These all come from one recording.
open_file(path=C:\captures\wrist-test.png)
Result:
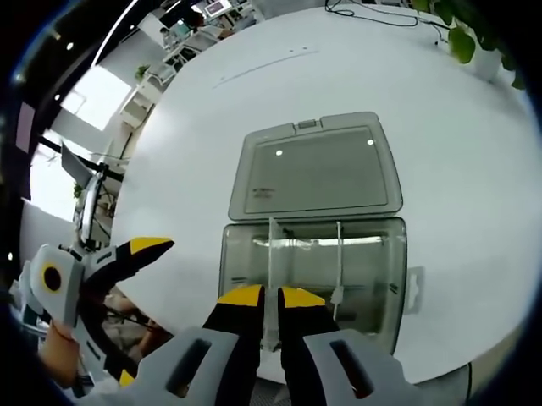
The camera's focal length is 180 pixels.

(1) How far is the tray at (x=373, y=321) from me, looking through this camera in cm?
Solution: 12.4
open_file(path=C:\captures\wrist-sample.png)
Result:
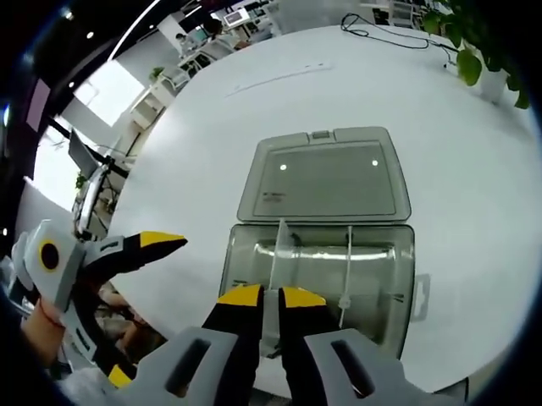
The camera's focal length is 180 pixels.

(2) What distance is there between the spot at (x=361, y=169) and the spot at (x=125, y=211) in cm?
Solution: 59.5
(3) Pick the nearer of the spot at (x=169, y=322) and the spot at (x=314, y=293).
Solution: spot at (x=314, y=293)
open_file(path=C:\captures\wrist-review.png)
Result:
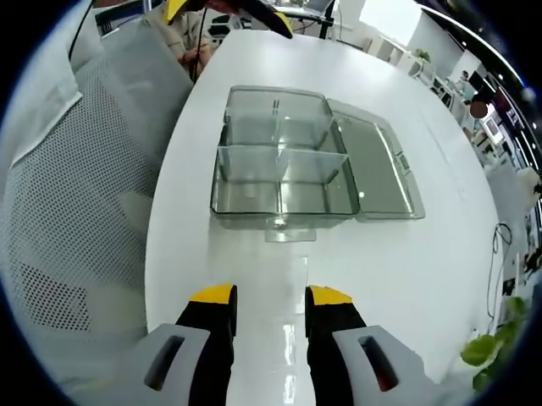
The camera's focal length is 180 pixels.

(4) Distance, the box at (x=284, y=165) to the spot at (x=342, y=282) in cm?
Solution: 12.5
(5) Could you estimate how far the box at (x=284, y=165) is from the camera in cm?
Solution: 15.9
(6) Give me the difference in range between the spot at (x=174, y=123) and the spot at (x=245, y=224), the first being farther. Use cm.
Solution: 6.6
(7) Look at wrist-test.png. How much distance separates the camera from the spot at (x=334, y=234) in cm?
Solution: 16.1
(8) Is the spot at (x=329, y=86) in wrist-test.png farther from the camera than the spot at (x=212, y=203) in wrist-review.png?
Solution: Yes.
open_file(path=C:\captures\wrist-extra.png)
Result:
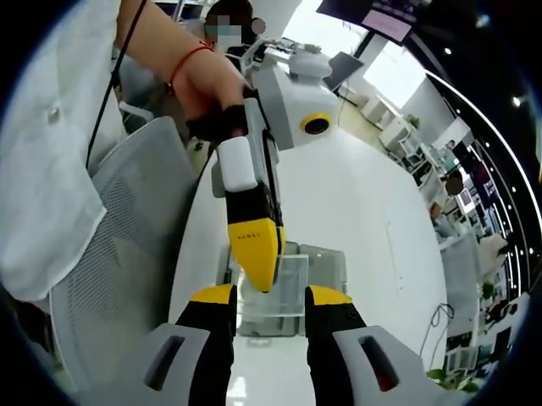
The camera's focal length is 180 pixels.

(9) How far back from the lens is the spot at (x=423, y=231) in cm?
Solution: 64.7
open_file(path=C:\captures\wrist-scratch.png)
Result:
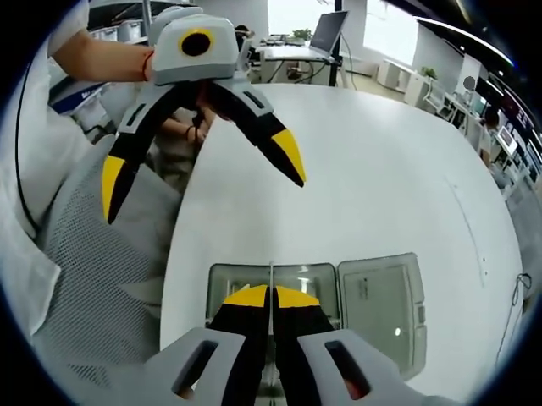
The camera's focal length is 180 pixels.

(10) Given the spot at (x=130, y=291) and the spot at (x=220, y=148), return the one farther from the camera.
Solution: spot at (x=220, y=148)
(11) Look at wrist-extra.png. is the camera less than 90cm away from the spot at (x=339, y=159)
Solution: Yes.
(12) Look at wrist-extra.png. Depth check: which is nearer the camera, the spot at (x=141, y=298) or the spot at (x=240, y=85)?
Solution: spot at (x=240, y=85)
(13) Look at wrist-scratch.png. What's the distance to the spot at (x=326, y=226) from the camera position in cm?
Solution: 22.3
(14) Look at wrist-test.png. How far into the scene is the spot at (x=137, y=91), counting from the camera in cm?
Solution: 231.4
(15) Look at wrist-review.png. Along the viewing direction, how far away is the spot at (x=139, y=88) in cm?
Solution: 14.9
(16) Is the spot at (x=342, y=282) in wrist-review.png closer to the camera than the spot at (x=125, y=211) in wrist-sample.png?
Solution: Yes.
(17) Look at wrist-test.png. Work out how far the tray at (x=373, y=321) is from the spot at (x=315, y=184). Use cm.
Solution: 14.6
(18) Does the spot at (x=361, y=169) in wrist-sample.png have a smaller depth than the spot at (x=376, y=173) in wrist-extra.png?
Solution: Yes.
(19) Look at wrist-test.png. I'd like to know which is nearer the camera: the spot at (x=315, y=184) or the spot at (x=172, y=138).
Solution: spot at (x=315, y=184)
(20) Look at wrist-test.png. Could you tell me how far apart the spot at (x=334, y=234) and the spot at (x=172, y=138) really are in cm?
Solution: 43.7
